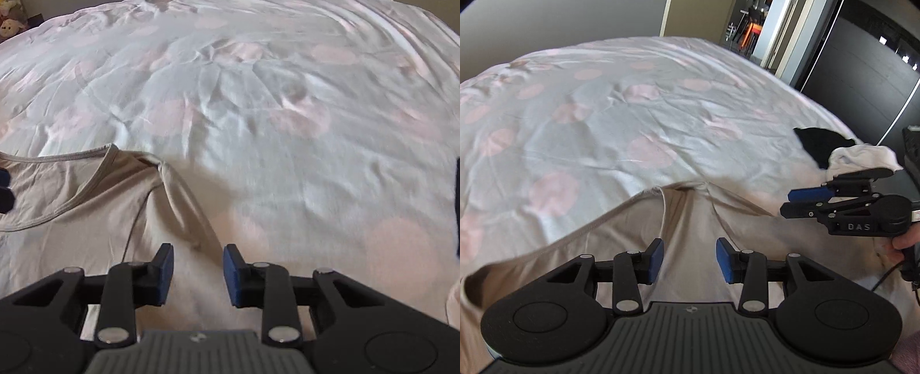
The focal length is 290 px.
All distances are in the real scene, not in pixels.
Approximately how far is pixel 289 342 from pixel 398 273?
0.188 metres

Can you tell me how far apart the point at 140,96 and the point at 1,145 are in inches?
9.31

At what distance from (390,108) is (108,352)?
377 mm

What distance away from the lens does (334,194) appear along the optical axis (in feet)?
0.809

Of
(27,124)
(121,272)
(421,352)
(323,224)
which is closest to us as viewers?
(421,352)

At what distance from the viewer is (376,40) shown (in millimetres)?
452

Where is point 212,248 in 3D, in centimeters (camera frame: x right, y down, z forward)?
(-1.3, 4.7, 22.3)

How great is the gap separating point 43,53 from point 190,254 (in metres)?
0.689

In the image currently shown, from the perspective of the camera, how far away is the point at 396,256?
0.204 metres

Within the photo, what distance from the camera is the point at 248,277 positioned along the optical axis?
0.098 metres

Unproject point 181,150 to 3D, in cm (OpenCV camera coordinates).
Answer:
(-5.0, -3.8, 29.7)

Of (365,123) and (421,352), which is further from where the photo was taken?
(365,123)

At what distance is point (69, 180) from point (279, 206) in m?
0.221

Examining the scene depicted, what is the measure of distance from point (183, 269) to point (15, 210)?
213 millimetres

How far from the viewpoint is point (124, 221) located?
0.794ft

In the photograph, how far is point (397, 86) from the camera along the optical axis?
1.139 ft

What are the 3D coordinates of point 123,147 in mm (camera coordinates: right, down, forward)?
(-119, -44, 309)

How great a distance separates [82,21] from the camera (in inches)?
27.94

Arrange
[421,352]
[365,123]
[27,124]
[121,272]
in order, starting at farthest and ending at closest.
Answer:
[27,124] > [365,123] > [121,272] > [421,352]

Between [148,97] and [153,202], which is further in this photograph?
[148,97]

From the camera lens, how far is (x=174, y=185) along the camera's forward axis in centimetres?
24.8

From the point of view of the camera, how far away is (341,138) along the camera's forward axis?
0.289 m

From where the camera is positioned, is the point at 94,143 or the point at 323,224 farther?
the point at 94,143
